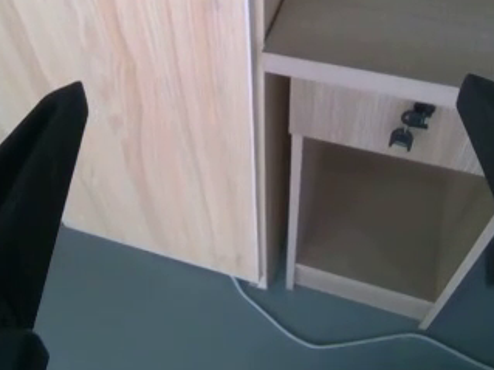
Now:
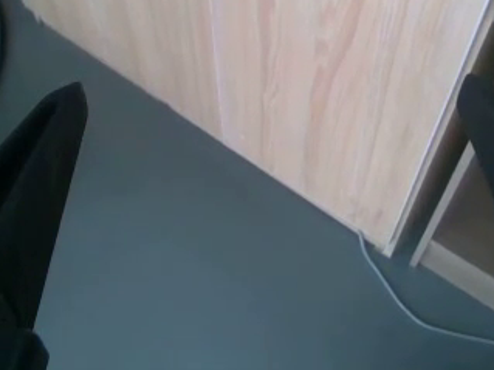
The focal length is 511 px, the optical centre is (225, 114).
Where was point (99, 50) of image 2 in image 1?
out of view
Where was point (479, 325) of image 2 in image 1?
[364, 327]
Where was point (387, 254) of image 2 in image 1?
[263, 287]
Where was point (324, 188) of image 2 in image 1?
[179, 246]
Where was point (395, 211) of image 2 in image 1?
[251, 252]
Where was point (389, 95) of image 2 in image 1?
[199, 153]
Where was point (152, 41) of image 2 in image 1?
out of view
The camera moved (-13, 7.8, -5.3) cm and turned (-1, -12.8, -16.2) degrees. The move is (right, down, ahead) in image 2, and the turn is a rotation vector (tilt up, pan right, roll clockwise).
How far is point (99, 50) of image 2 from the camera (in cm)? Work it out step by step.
Same point in image 1: out of view, so can't triangulate
Estimated depth ≈ 123.7 cm
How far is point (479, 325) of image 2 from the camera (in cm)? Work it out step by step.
Same point in image 1: (364, 327)
Lens distortion: small
With the camera's turn undone = (364, 327) rotated by (1, 12.8, 16.2) degrees = (422, 381)
Parallax in x = 422 - 479 = -57 px
Pixels from centre = 422 - 225 = 197 px
Depth = (focal length × move right - pixels from centre × move ahead) / parallax = (511 × (-13) - 197 × (-5.3)) / (-57) = (-6643 - (-1044.1)) / (-57) = -5598.9 / (-57) = 98.2 cm
